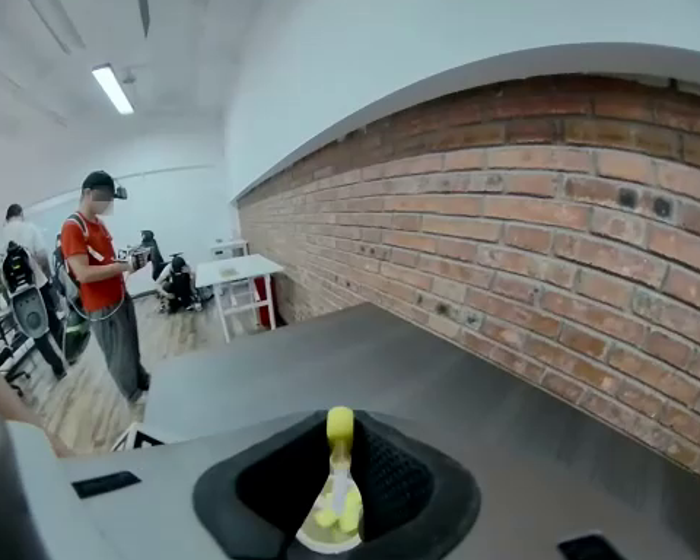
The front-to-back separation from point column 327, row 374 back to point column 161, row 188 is 226.1 cm.
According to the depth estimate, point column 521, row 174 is 39.6 cm from the camera.
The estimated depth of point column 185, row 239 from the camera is 313.4 cm.
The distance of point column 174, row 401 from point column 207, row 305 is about 291.4 cm.
